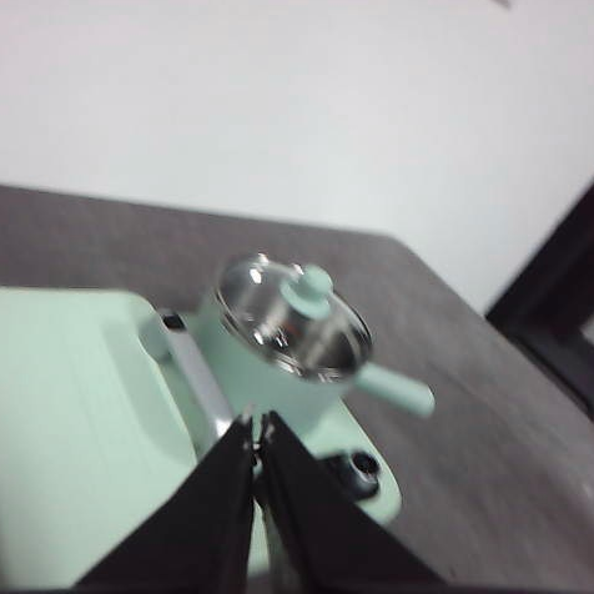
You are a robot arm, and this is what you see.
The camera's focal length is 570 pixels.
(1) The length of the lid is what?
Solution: Approximately 6 inches.
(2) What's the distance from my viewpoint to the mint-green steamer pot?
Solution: Approximately 19 inches.
